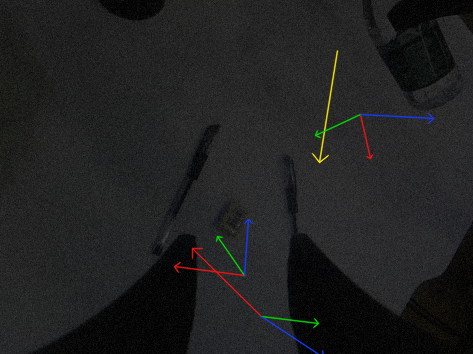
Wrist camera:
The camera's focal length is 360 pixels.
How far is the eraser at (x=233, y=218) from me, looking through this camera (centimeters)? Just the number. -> 37.1
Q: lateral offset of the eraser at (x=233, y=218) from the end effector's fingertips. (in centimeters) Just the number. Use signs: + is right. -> -0.7
